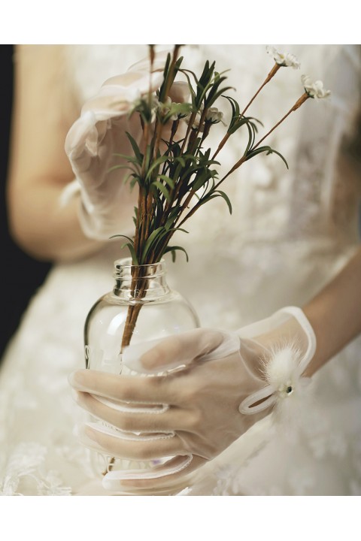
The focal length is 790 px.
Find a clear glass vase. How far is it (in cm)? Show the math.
Location: (131, 326)
Endpoints: (104, 472), (145, 265)
Size in pixels = sqrt((145 - 104)^2 + (472 - 265)^2) = 211 px
Actual size: about 14.9 cm
Depth = focal length * actual size / size in pixels = 790 * 14.9 / 211 = 55.8 cm
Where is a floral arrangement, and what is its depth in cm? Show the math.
Location: (186, 155)
Endpoints: (122, 347), (269, 47)
Size in pixels = sqrt((269 - 122)^2 + (347 - 47)^2) = 334 px
Actual size: about 22.1 cm
Depth = focal length * actual size / size in pixels = 790 * 22.1 / 334 = 52.3 cm
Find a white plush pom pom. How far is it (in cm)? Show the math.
Location: (286, 383)
Endpoints: (283, 346), (289, 424)
Size in pixels = sqrt((289 - 283)^2 + (424 - 346)^2) = 78 px
Actual size: about 5.8 cm
Depth = focal length * actual size / size in pixels = 790 * 5.8 / 78 = 58.7 cm
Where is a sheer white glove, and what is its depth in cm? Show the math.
Location: (192, 395)
Endpoints: (86, 445), (314, 336)
Size in pixels = sqrt((314 - 86)^2 + (445 - 336)^2) = 253 px
Actual size: about 17.3 cm
Depth = focal length * actual size / size in pixels = 790 * 17.3 / 253 = 54.0 cm
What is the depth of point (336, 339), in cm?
67.0
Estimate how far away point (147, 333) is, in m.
0.55
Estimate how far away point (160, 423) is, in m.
0.53
